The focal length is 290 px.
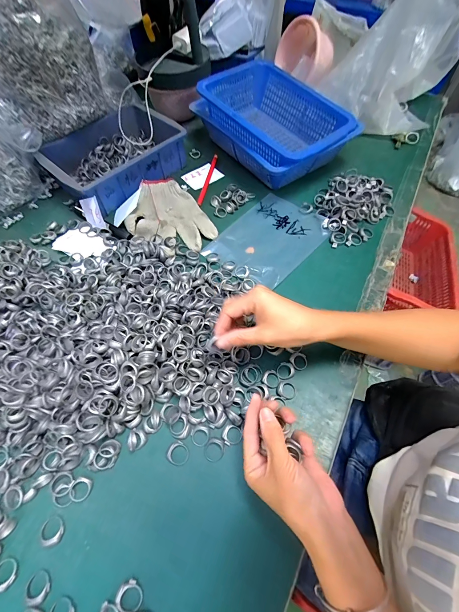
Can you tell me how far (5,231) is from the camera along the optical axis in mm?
534

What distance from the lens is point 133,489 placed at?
315 millimetres

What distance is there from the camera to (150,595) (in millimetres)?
270

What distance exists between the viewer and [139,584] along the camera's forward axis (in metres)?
0.27

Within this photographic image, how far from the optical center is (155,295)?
41.0 centimetres

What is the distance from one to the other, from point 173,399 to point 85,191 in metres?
0.38

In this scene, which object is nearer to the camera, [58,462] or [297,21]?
[58,462]

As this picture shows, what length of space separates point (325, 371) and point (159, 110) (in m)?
0.73

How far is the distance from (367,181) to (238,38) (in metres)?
0.55

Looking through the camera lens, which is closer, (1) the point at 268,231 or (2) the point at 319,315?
(2) the point at 319,315

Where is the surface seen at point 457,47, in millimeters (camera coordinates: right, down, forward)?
(510, -578, 639)

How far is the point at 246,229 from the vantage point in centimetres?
51.1

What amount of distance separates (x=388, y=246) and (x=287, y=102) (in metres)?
0.40

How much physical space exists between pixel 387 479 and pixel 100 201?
61.5 centimetres

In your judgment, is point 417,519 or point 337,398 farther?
point 337,398

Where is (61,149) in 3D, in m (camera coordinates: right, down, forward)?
(-0.337, -0.313, 0.572)

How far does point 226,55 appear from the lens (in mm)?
755

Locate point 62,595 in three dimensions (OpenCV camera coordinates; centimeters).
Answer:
(-15.8, 27.4, 27.1)

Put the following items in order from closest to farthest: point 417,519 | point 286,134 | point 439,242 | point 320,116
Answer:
point 417,519, point 320,116, point 286,134, point 439,242

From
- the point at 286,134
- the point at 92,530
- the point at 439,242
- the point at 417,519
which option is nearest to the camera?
the point at 417,519

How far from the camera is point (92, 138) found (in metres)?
0.60

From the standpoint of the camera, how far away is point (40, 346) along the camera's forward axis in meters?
0.39

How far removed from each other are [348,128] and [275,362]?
0.46 m
